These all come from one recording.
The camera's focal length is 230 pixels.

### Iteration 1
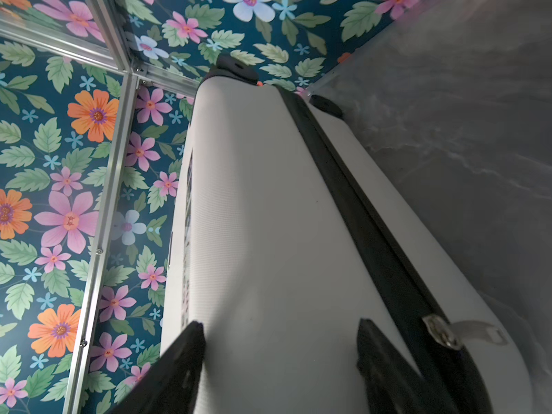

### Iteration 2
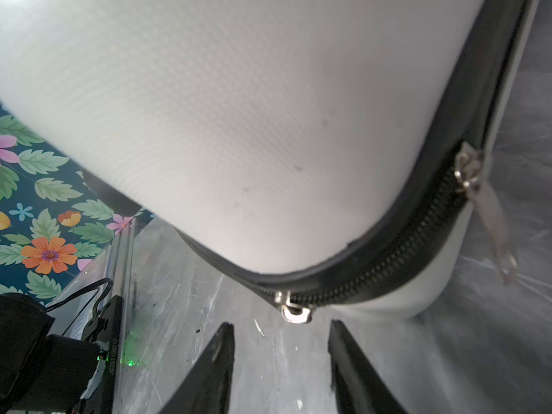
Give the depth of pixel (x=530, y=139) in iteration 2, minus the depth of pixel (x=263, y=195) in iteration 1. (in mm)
34 mm
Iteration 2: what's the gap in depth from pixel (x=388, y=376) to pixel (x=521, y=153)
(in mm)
22 mm
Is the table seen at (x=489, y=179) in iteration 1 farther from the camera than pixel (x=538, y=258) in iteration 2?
Yes
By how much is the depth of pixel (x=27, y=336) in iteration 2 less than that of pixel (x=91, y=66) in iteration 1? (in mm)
332 mm
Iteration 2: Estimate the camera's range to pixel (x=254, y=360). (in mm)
192 mm
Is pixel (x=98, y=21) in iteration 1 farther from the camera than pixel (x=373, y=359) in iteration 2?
Yes
